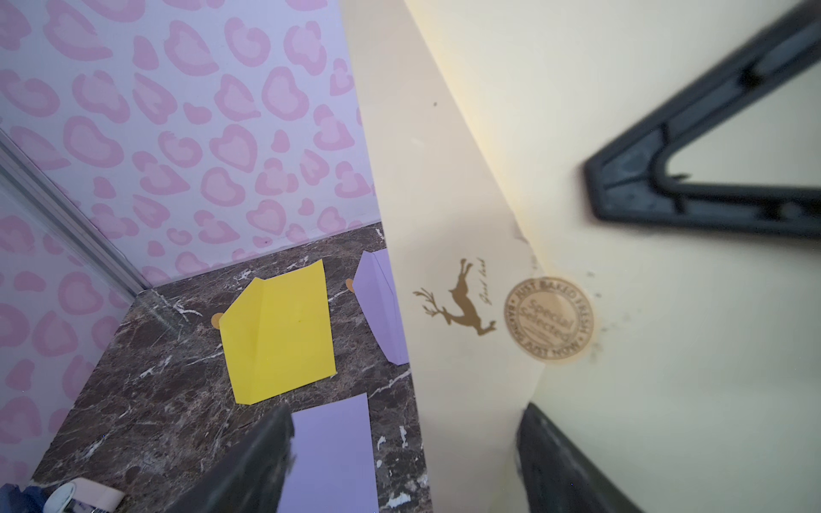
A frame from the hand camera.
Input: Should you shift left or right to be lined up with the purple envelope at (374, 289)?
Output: Left
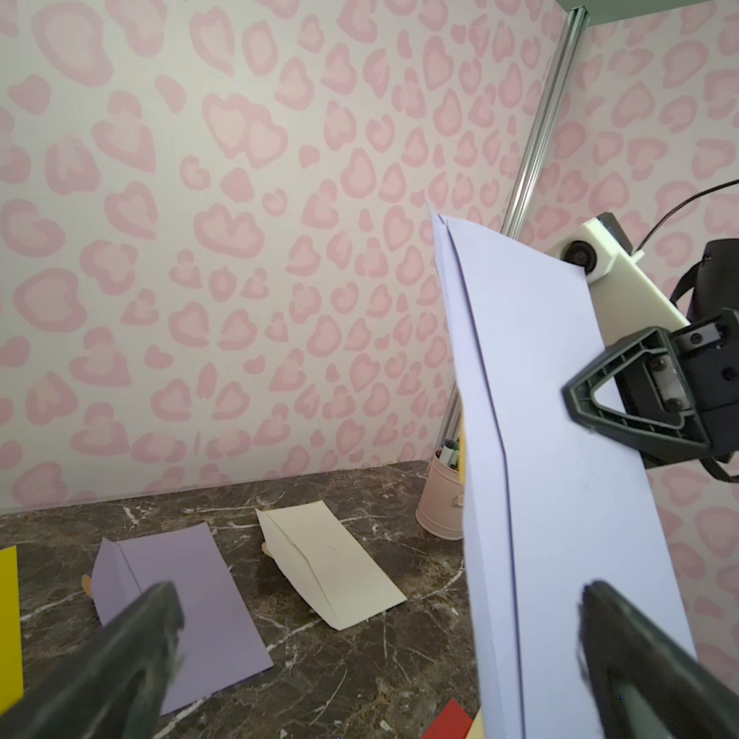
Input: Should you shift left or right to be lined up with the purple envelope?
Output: Left
